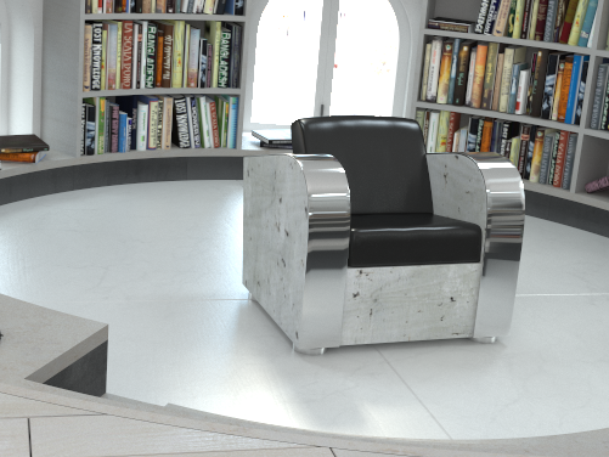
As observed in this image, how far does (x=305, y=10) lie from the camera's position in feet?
102

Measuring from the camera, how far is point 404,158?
417 centimetres

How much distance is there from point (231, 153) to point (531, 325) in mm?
2263

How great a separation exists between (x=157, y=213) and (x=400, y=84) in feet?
6.09

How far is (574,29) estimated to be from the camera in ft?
17.9

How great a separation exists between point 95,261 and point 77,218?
63 centimetres

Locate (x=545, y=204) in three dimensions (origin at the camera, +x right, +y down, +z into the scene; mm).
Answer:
(1241, -125, 5670)

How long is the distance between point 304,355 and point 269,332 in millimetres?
220

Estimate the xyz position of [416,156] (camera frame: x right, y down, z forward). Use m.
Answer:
(0.43, -0.28, 4.19)

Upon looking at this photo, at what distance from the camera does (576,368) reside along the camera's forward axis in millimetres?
3826

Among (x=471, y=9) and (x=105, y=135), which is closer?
(x=105, y=135)

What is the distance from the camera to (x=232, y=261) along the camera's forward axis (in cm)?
460

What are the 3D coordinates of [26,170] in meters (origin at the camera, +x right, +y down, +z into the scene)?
(-1.36, -0.28, 5.20)

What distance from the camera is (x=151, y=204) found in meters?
5.34

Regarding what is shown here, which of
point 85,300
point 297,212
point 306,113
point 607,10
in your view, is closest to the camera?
point 297,212

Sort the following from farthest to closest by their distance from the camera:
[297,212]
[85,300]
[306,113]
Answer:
[306,113]
[85,300]
[297,212]

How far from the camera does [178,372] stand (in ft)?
11.5

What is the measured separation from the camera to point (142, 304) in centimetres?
404

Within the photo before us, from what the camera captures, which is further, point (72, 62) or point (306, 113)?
point (306, 113)

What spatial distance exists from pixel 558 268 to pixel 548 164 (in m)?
0.92

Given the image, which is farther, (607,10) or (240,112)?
(240,112)

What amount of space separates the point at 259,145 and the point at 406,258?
2.46 meters

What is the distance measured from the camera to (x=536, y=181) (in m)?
5.72
